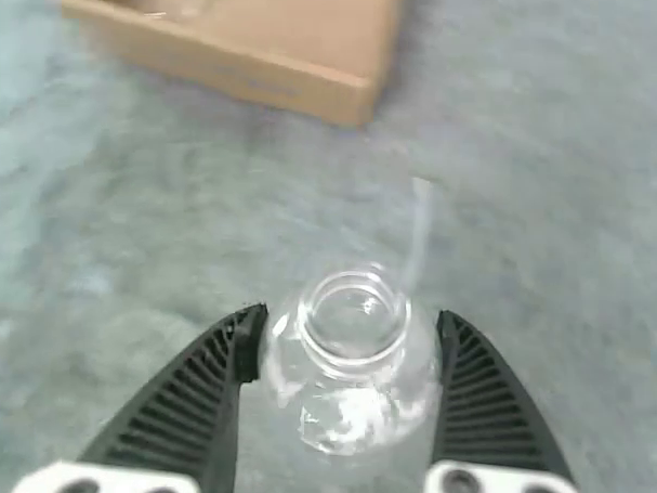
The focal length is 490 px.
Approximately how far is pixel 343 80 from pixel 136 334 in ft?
0.549

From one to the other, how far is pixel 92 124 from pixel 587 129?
0.287 m

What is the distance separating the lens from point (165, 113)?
0.917 feet

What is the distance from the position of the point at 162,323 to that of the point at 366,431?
0.590 feet

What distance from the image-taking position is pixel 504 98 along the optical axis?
11.37 inches

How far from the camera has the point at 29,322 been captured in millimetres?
257

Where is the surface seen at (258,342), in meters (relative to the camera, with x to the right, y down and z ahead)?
(-0.017, 0.024, 0.120)

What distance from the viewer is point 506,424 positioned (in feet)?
0.292

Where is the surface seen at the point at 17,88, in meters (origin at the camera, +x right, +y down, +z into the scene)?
(-0.180, -0.091, 0.284)

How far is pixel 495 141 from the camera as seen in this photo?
28.4 centimetres

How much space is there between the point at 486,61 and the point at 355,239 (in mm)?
135

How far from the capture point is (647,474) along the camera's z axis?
0.262m

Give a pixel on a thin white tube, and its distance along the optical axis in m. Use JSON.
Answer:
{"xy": [417, 238], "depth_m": 0.274}

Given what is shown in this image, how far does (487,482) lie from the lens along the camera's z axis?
7.1cm

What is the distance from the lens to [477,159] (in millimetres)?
282

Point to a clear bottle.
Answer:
(349,385)
